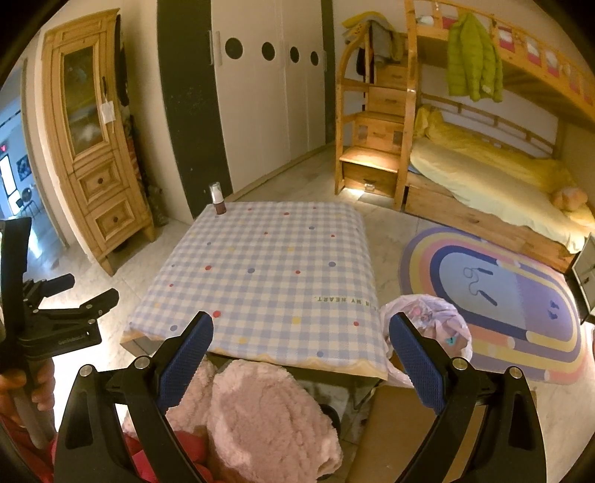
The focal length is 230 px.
the surface at x=437, y=118 distance from lens (metres):
1.6
the surface at x=437, y=118 ↔ the surface at x=311, y=187 distance (metres):
1.5
the surface at x=270, y=438 to the surface at x=474, y=149 straight line (metres):
2.4
the surface at x=474, y=149 distance to camera (metres):
1.5
range offset the surface at x=463, y=161 behind the surface at x=434, y=345 (metres):
1.2
the surface at x=311, y=187 observed depth (metres):
1.7
depth at the surface at x=270, y=345 (metres):
0.3
range to the surface at x=270, y=438 (metres):
0.2
